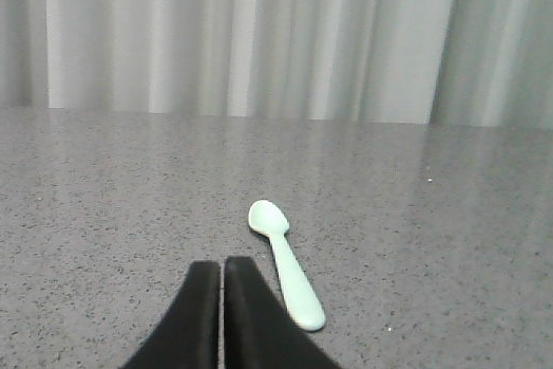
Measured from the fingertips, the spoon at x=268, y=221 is 0.304 m away.
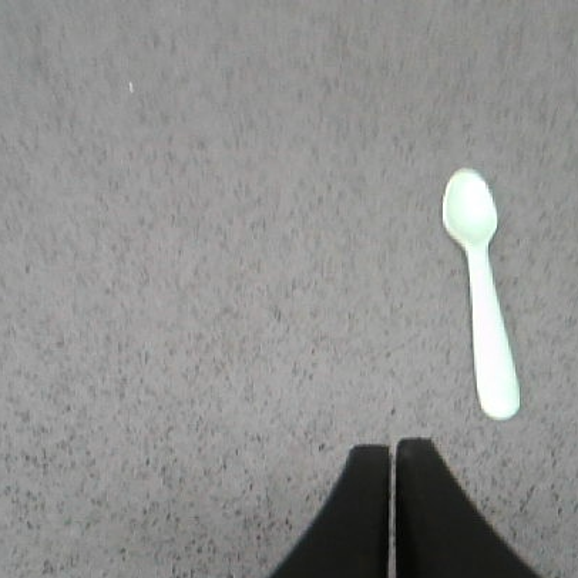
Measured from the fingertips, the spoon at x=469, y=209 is 0.317 m away.
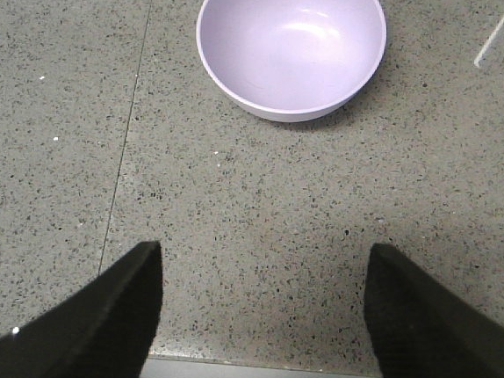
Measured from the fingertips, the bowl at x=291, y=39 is 0.276 m away.
